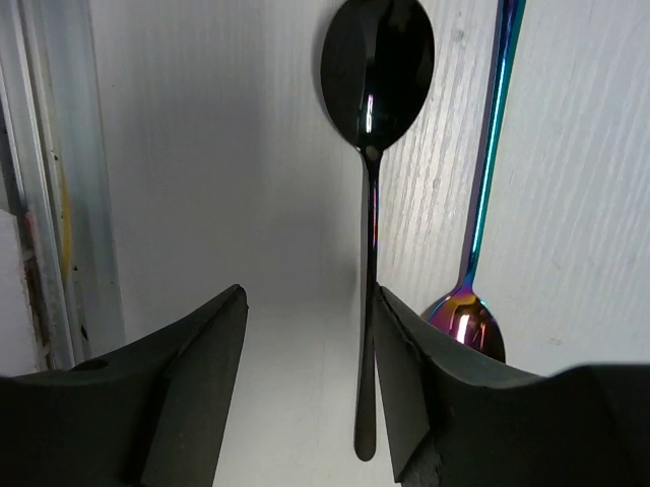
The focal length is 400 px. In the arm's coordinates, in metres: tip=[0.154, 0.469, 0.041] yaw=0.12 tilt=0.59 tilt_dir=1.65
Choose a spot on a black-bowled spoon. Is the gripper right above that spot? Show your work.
Black-bowled spoon: at (378, 50)
Spot straight below the gripper: (309, 270)
Gap right in the picture: about 0.022 m
Gap up in the picture: about 0.084 m
Picture right, in the arm's axes = (cos(yaw), sin(yaw)) = (cos(0.12), sin(0.12)) = (0.993, 0.120)
Picture up, in the arm's axes = (-sin(yaw), cos(yaw)) = (-0.120, 0.993)
Move = gap right * picture right + gap up * picture up = 0.022 * (0.993, 0.120) + 0.084 * (-0.120, 0.993) = (0.012, 0.086) m
Target = tip + move = (0.154, 0.469) + (0.012, 0.086) = (0.166, 0.555) m
Distance to move = sqrt(0.012^2 + 0.086^2) = 0.087 m
Lined up (within 0.02 m)? 0.087 >= 0.02, so no
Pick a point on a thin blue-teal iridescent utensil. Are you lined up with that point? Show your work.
Thin blue-teal iridescent utensil: at (461, 315)
Spot straight below the gripper: (309, 270)
Gap right in the picture: about 0.066 m
Gap up in the picture: about -0.018 m
Picture right, in the arm's axes = (cos(yaw), sin(yaw)) = (cos(0.12), sin(0.12)) = (0.993, 0.120)
Picture up, in the arm's axes = (-sin(yaw), cos(yaw)) = (-0.120, 0.993)
Move = gap right * picture right + gap up * picture up = 0.066 * (0.993, 0.120) + (-0.018) * (-0.120, 0.993) = (0.068, -0.010) m
Target = tip + move = (0.154, 0.469) + (0.068, -0.010) = (0.222, 0.459) m
Distance to move = sqrt(0.068^2 + (-0.010)^2) = 0.069 m
Lined up (within 0.02 m)? 0.069 >= 0.02, so no
